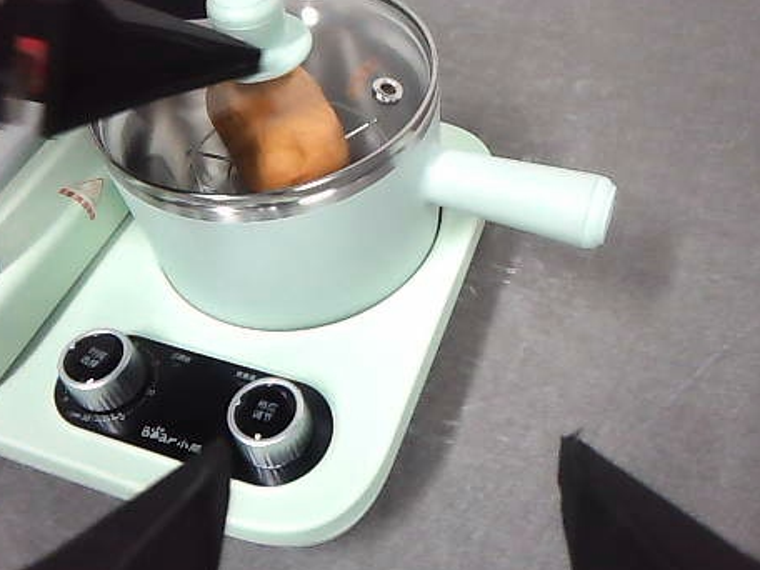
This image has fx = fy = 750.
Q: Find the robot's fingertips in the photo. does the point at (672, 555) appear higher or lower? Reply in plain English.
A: The point at (672, 555) is lower in the photo.
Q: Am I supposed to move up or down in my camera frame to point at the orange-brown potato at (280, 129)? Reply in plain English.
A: Needs to go up.
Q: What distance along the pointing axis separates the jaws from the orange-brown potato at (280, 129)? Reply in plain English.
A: 23.2 centimeters from the fingertips.
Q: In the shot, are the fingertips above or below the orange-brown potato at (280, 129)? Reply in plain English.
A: In the shot, the fingertips are below the orange-brown potato at (280, 129).
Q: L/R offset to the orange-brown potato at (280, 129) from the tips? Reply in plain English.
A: 4.9 centimeters left or so.
